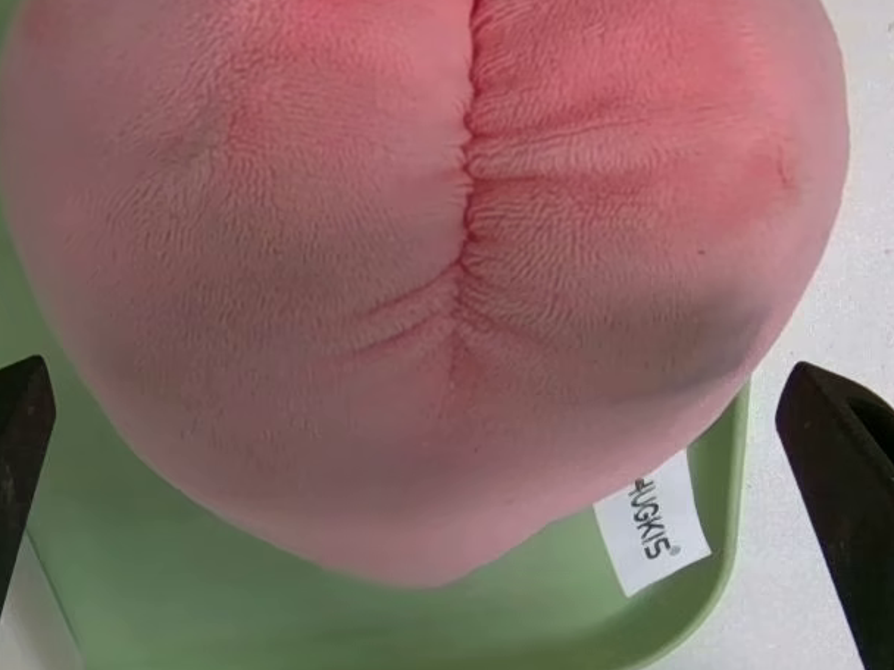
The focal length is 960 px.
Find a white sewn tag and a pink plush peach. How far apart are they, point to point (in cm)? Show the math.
White sewn tag: pixel (653, 542), depth ≈ 23.3 cm
Pink plush peach: pixel (410, 227), depth ≈ 11.4 cm
Difference in the image plane ≈ 8.6 cm
Depth difference = 23.3 - 11.4 = 11.9 cm
Straight-line distance = sqrt(difference in the image plane^2 + depth difference^2) = sqrt(8.6^2 + 11.9^2) = 14.7 cm
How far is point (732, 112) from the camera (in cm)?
11.2
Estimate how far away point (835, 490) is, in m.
0.11
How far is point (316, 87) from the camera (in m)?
0.11
